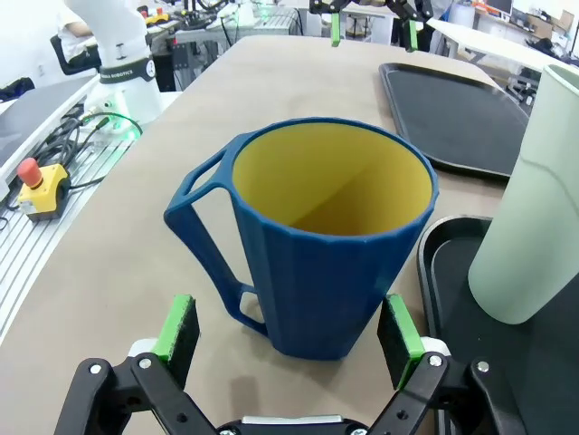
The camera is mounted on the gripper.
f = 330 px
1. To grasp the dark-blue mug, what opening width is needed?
4 inches.
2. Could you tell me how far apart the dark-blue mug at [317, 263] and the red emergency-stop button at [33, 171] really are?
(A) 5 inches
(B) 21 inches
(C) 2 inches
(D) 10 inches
(B)
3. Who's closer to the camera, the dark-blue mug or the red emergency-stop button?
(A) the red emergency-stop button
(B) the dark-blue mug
(B)
